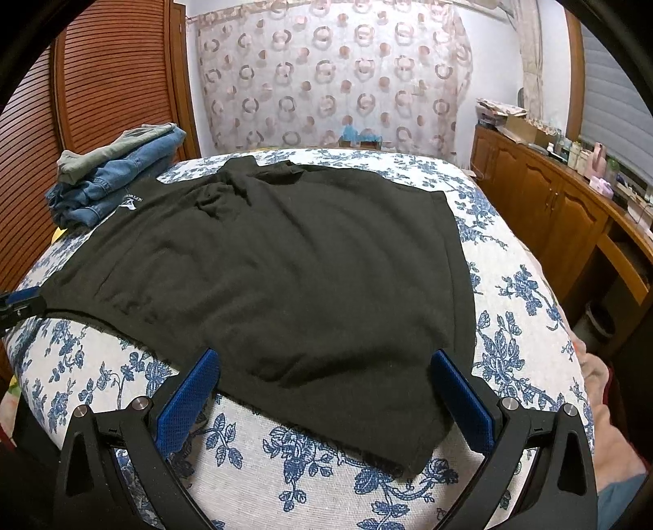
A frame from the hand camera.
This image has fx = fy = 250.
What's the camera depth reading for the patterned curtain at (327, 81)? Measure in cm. 154.4
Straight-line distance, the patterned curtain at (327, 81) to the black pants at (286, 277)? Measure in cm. 208.8
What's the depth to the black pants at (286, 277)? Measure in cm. 15.9
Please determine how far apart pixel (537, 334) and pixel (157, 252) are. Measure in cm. 30.3
